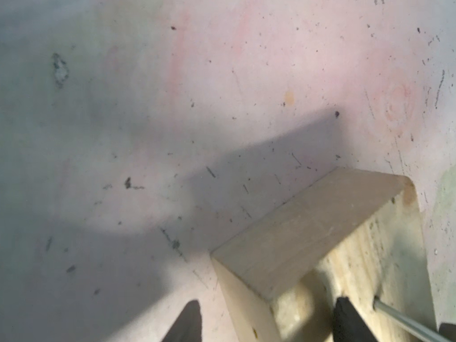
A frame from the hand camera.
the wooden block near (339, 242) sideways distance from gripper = Right: 2.3 cm
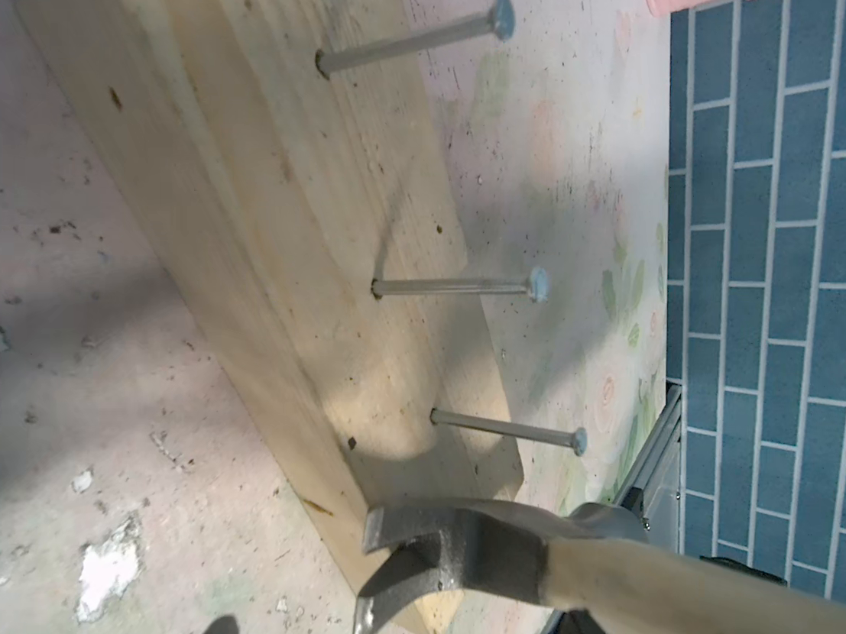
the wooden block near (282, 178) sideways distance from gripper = Left: 2.6 cm
